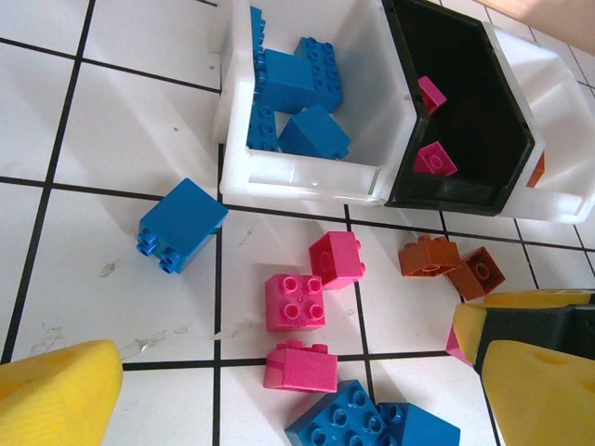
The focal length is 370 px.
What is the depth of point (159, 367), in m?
0.195
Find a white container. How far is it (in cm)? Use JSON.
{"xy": [376, 115], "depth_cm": 26.6}
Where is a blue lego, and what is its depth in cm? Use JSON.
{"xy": [182, 222], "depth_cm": 20.0}
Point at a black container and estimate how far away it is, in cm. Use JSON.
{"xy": [480, 127], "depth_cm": 32.6}
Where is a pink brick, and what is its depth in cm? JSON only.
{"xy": [298, 367], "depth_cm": 19.4}
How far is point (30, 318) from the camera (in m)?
0.182
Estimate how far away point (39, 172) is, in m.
0.211
